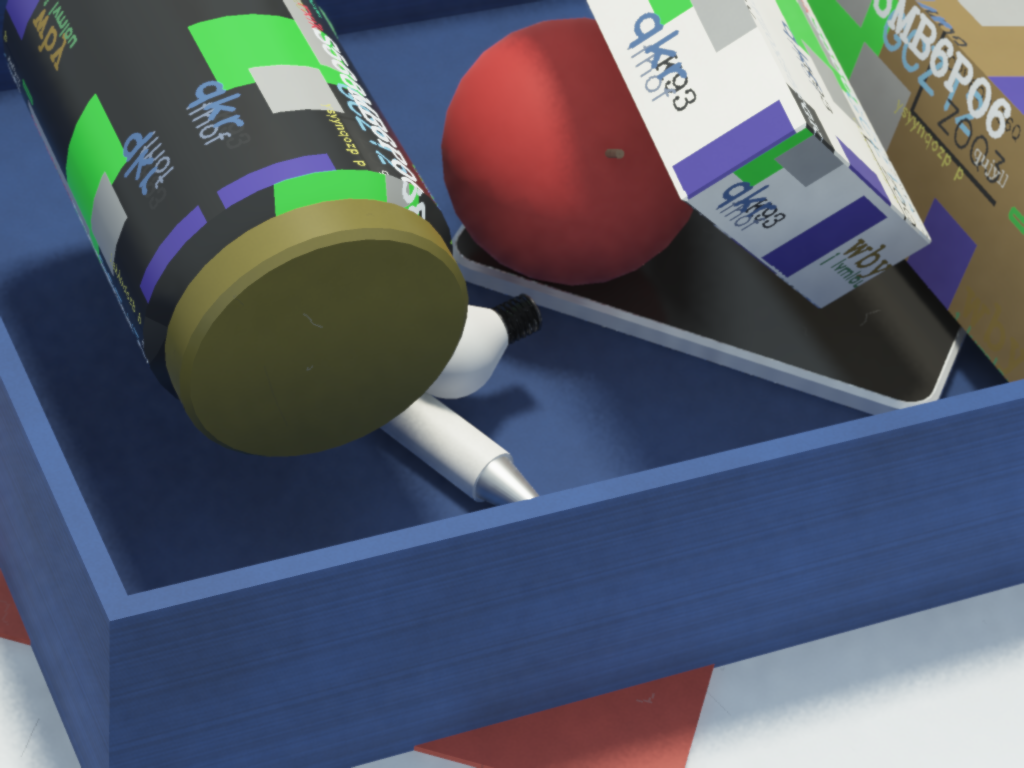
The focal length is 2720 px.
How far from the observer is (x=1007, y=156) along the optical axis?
0.779 m

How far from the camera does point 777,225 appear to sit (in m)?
0.725

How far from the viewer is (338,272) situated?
2.158 ft

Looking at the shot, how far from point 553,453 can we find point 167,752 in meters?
0.168

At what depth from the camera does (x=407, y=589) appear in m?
0.642

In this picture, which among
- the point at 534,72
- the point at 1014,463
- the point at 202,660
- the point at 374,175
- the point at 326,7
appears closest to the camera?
the point at 202,660

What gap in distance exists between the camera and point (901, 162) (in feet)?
2.699

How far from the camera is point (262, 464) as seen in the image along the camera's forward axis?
752mm

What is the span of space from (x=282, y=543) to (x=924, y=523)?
171 millimetres

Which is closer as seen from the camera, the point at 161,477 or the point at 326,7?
the point at 161,477

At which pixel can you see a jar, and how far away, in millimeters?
[245, 211], 656 millimeters

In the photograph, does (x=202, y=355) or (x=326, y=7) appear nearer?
(x=202, y=355)

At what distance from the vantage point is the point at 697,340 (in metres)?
0.799

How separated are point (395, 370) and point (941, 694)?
0.553ft

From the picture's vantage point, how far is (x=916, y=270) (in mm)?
819

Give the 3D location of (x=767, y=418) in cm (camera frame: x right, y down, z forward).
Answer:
(7.4, 1.0, 78.7)

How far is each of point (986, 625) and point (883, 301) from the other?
0.404ft

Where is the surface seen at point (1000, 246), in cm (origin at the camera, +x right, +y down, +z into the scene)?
(14.1, -4.0, 78.4)
